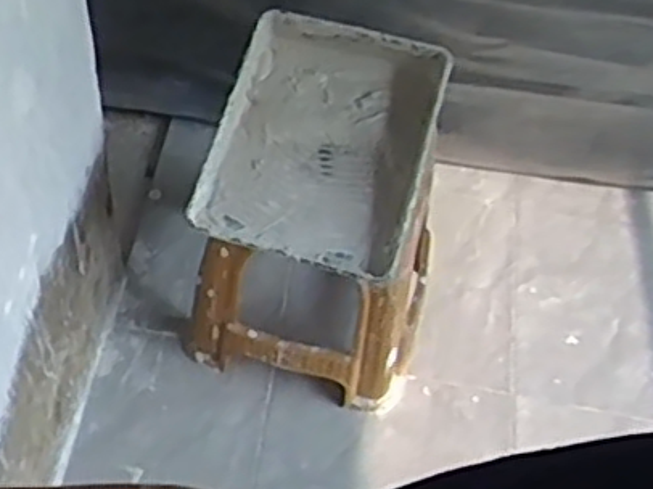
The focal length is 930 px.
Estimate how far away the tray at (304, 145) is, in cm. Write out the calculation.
Opposite edges: (358, 27), (294, 259)
Actual span ~ 32.4 cm
Span in pixels = sqrt((358 - 294)**2 + (259 - 27)**2) = 241 px
Distance = focal length * actual span / span in pixels = 930 * 32.4 / 241 = 125.0 cm
